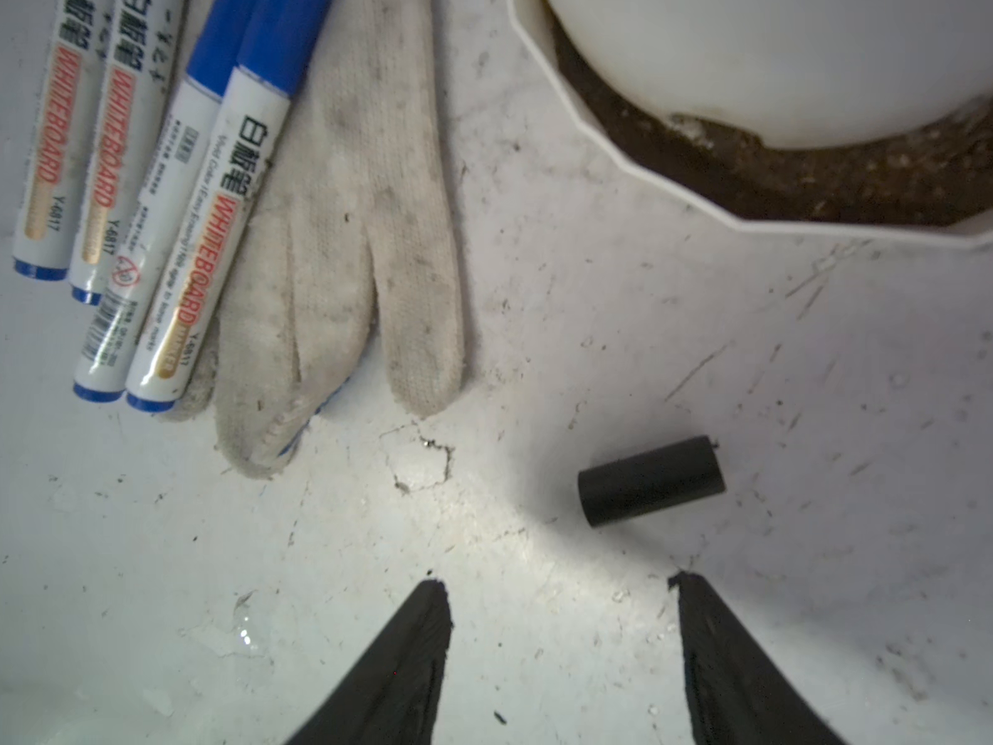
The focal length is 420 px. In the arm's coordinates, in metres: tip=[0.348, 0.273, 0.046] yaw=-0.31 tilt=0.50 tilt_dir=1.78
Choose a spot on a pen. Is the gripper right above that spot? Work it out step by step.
Pen: at (286, 19)
Where the gripper would land: (575, 545)
Error right in the image ≈ -0.072 m
Error up in the image ≈ 0.131 m
Image right, in the arm's axes = (cos(yaw), sin(yaw)) = (cos(-0.31), sin(-0.31)) = (0.952, -0.305)
Image up, in the arm's axes = (-sin(yaw), cos(yaw)) = (0.305, 0.952)
Move = error right × image right + error up × image up = -0.072 × (0.952, -0.305) + 0.131 × (0.305, 0.952) = (-0.029, 0.147) m
Goal = tip + move = (0.348, 0.273) + (-0.029, 0.147) = (0.319, 0.420) m
Length of the move = √((-0.029)² + 0.147²) = 0.150 m
Lined up (within 0.02 m)? 0.150 ≥ 0.02, so no
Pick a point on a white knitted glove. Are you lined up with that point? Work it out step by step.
White knitted glove: at (348, 226)
Where the gripper would land: (575, 545)
Error right in the image ≈ -0.065 m
Error up in the image ≈ 0.084 m
Image right, in the arm's axes = (cos(yaw), sin(yaw)) = (cos(-0.31), sin(-0.31)) = (0.952, -0.305)
Image up, in the arm's axes = (-sin(yaw), cos(yaw)) = (0.305, 0.952)
Move = error right × image right + error up × image up = -0.065 × (0.952, -0.305) + 0.084 × (0.305, 0.952) = (-0.036, 0.100) m
Goal = tip + move = (0.348, 0.273) + (-0.036, 0.100) = (0.312, 0.373) m
Length of the move = √((-0.036)² + 0.100²) = 0.106 m
Lined up (within 0.02 m)? 0.106 ≥ 0.02, so no
